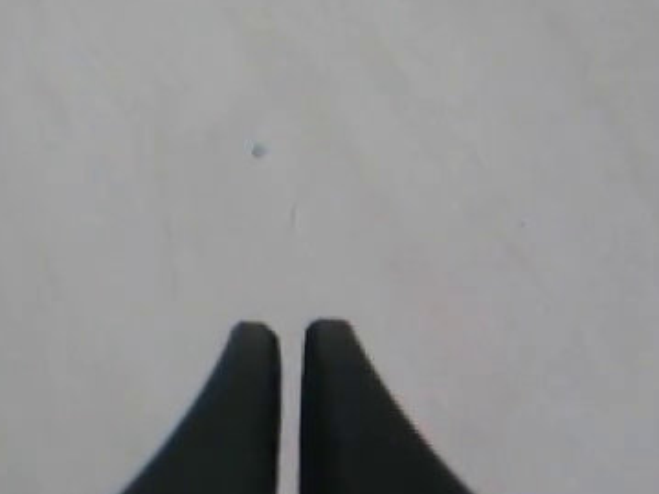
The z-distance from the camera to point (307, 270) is 300 millimetres.
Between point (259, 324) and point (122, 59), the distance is 98 millimetres.
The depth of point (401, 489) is 81 millimetres.
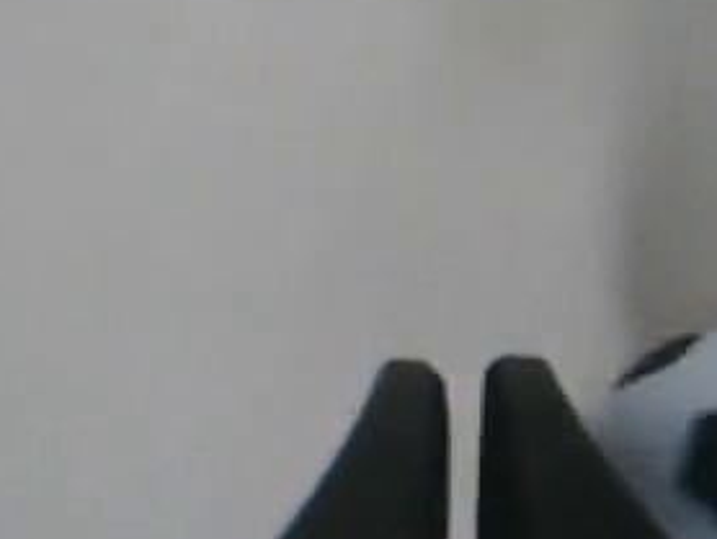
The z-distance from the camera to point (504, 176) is 136 millimetres.
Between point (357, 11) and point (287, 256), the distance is 28 millimetres.
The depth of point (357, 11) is 131 millimetres.
